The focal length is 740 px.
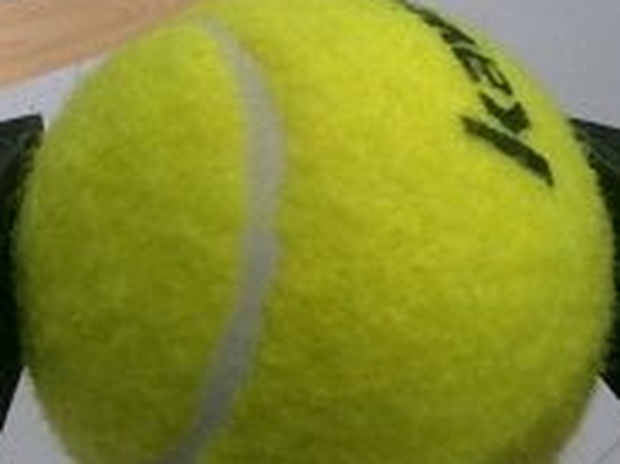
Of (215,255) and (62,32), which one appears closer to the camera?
(215,255)

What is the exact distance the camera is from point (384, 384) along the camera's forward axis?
2.63 inches

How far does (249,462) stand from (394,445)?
0.55 inches

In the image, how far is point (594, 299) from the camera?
0.079m

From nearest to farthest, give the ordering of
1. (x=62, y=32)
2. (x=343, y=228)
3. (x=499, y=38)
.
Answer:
(x=343, y=228) → (x=62, y=32) → (x=499, y=38)

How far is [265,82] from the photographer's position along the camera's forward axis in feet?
0.234

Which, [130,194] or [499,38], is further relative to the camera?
[499,38]

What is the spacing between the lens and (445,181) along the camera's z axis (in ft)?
0.226

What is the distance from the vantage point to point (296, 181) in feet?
0.220

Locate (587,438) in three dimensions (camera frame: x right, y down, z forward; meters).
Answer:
(0.109, 0.082, 0.299)

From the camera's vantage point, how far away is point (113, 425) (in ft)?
0.247

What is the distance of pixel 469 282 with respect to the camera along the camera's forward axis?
6.8cm

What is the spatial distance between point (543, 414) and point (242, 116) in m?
0.042

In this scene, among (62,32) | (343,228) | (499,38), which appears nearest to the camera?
(343,228)

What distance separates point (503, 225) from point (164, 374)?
0.035 metres

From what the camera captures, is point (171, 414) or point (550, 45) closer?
point (171, 414)

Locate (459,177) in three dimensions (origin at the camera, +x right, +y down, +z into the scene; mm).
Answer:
(14, -5, 69)

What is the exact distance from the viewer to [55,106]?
1.169 feet

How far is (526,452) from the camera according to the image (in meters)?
0.075

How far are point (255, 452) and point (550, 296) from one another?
1.26 inches

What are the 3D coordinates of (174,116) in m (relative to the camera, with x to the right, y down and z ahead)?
(-0.013, -0.011, 0.071)
